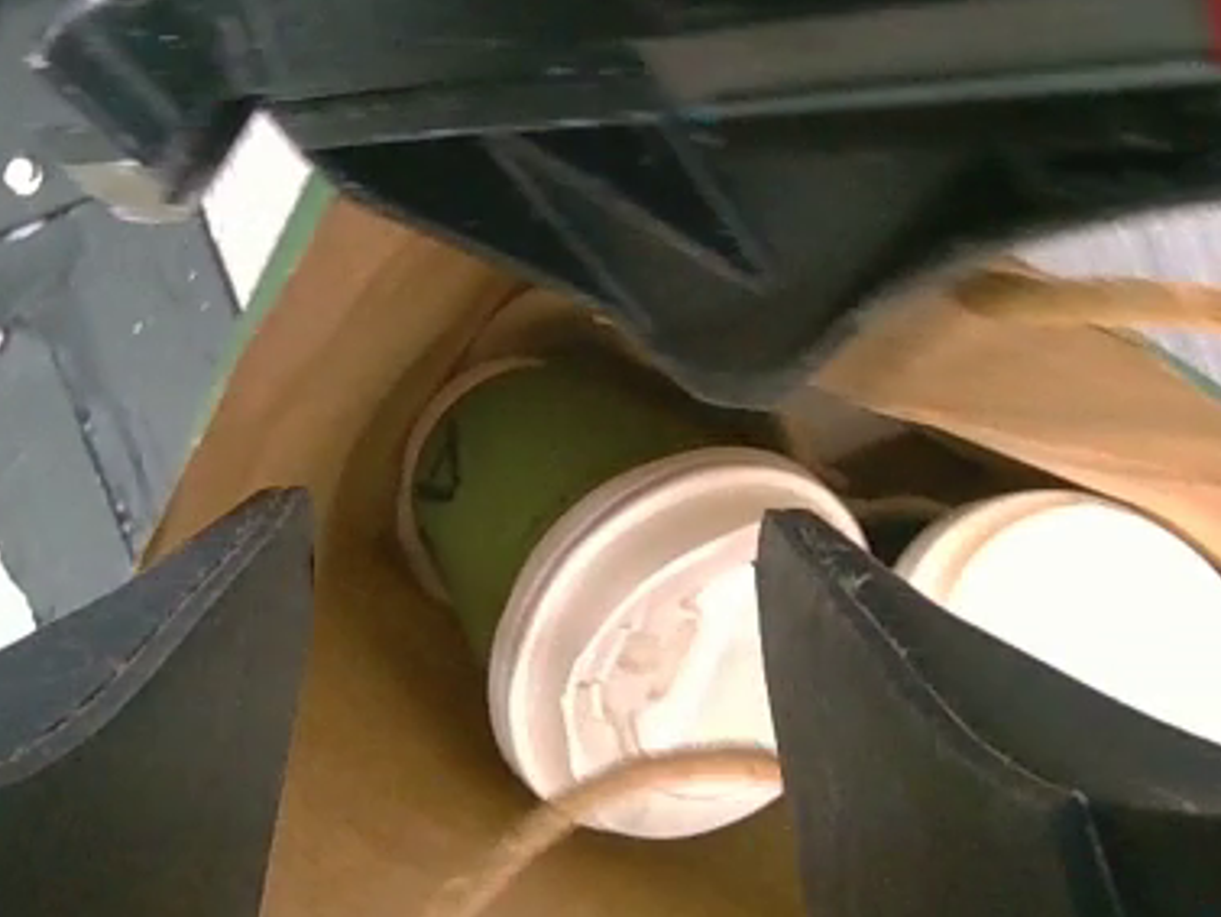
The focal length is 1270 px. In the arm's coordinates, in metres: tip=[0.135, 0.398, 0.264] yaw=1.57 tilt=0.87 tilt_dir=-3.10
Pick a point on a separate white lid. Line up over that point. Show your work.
Separate white lid: at (1070, 578)
Where the gripper would land: (566, 464)
Gap right in the image ~ 0.107 m
Gap up in the image ~ -0.023 m
Image right, in the arm's axes = (cos(yaw), sin(yaw)) = (cos(1.57), sin(1.57)) = (0.001, 1.000)
Image up, in the arm's axes = (-sin(yaw), cos(yaw)) = (-1.000, 0.001)
Move = gap right * image right + gap up * image up = 0.107 * (0.001, 1.000) + (-0.023) * (-1.000, 0.001) = (0.023, 0.107) m
Target = tip + move = (0.135, 0.398) + (0.023, 0.107) = (0.158, 0.505) m
Distance to move = sqrt(0.023**2 + 0.107**2) = 0.109 m
Lined up to begin with (within 0.02 m)? 0.109 >= 0.02, so no
